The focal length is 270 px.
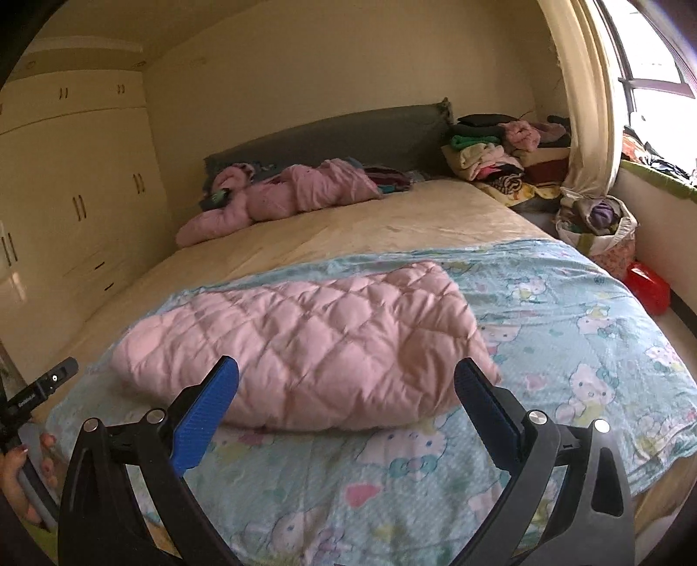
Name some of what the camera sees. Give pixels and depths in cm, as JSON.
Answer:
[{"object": "light blue cartoon-print sheet", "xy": [566, 314], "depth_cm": 35.7}, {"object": "pink quilted garment", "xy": [304, 343], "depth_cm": 32.2}]

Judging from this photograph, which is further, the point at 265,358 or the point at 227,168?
the point at 227,168

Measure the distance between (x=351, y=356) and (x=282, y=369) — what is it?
0.08m

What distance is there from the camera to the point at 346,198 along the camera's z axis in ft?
4.73

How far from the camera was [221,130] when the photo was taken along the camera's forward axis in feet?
6.83

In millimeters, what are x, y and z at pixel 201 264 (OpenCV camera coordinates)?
(-673, -93, 1108)

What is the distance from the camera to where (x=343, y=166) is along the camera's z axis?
1.40 metres

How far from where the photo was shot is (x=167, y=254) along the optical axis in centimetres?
241.3

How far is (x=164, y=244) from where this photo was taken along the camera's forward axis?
2.38m

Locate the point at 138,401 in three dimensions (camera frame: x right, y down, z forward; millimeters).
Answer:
(-405, 228, 366)

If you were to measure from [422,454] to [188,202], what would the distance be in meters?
3.03

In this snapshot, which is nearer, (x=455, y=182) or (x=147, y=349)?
(x=147, y=349)

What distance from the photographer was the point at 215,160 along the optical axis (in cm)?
205.7

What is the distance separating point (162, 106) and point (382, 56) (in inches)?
93.02

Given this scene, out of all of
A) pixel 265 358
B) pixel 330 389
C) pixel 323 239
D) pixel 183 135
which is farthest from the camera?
pixel 183 135

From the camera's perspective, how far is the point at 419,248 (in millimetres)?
756

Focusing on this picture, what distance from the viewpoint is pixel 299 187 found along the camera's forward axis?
1433 mm

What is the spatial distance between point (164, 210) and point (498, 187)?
10.297 ft
